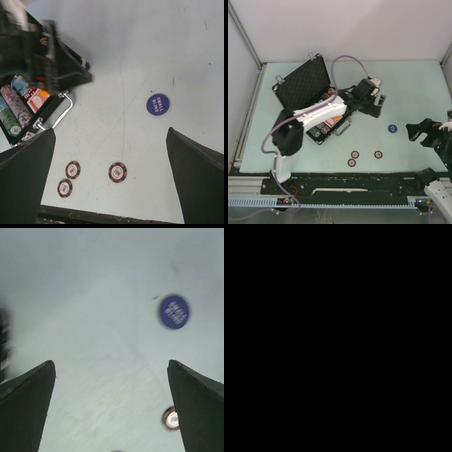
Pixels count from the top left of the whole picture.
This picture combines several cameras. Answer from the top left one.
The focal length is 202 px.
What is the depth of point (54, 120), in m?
0.529
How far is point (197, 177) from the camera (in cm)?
9.8
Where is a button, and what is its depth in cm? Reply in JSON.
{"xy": [157, 104], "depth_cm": 41.8}
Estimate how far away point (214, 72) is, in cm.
38.9
